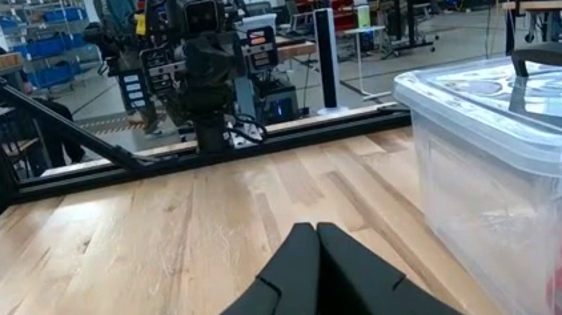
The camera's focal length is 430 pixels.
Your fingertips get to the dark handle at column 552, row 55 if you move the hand 193 mm right, 28 mm up and 232 mm forward.
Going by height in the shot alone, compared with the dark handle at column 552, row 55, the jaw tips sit lower.
